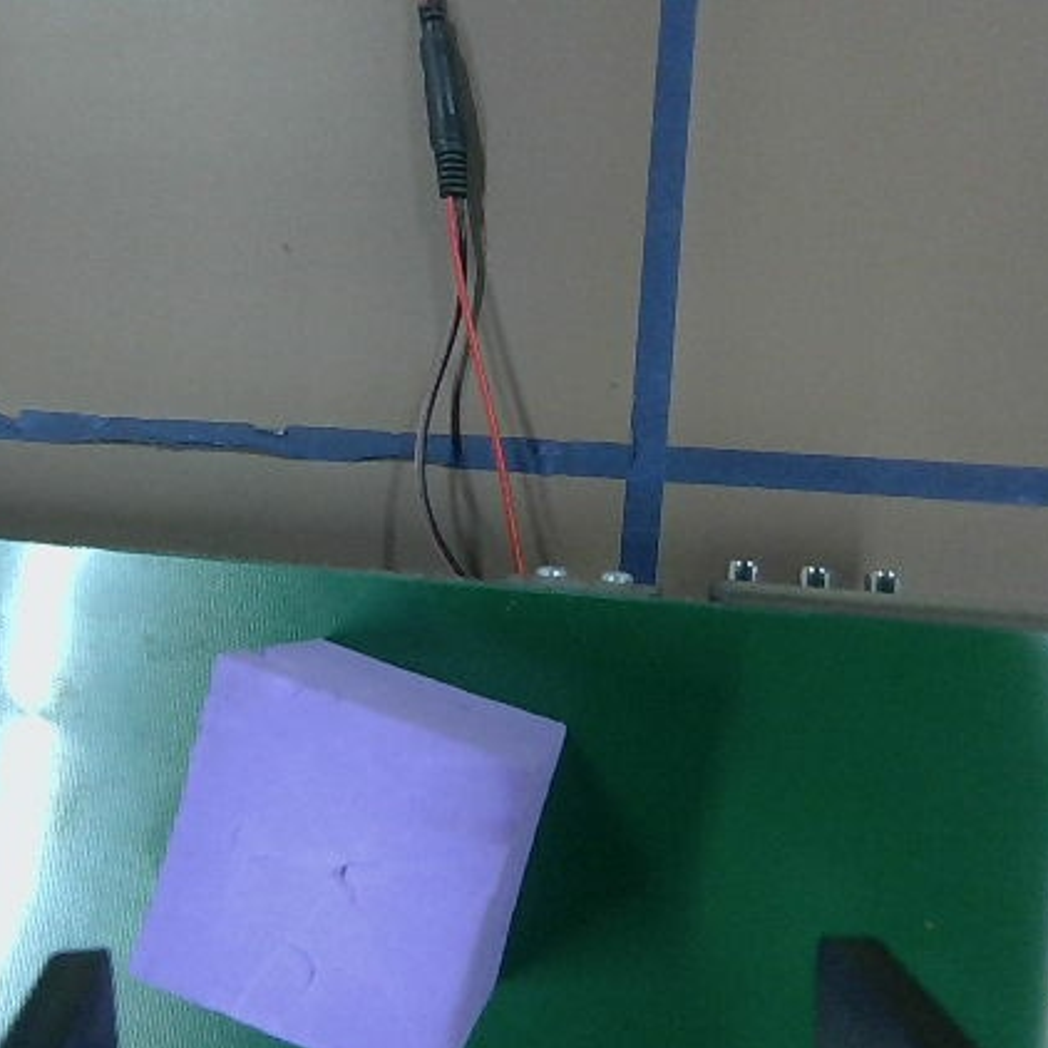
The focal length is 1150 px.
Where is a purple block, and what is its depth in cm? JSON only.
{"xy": [348, 892], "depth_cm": 20.0}
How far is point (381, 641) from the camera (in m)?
0.263
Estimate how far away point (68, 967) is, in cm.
13.8
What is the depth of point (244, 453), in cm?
34.8
